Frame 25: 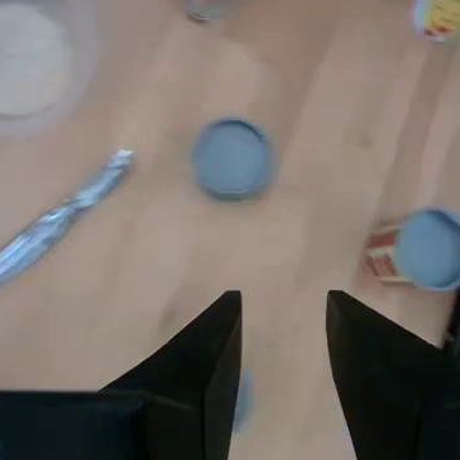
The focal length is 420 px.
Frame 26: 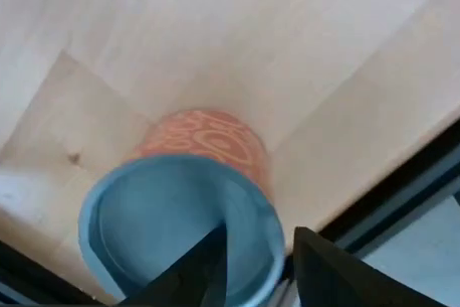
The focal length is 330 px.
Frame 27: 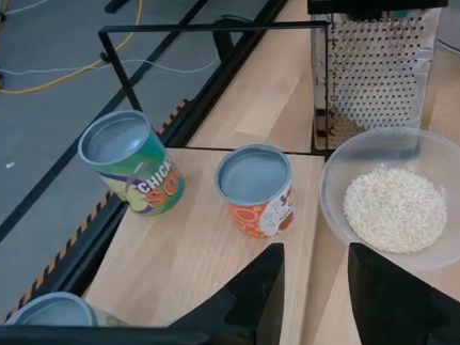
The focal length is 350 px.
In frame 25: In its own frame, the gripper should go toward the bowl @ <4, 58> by 21.1cm to the left and 7.7cm up.
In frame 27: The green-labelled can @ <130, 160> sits 22.9cm from the gripper's fingertips.
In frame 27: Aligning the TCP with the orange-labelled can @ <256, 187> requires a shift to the left.
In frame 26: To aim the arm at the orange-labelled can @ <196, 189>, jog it 2.0cm to the left and 1.8cm up.
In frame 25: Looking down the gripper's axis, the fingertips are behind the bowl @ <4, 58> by 27.3cm.
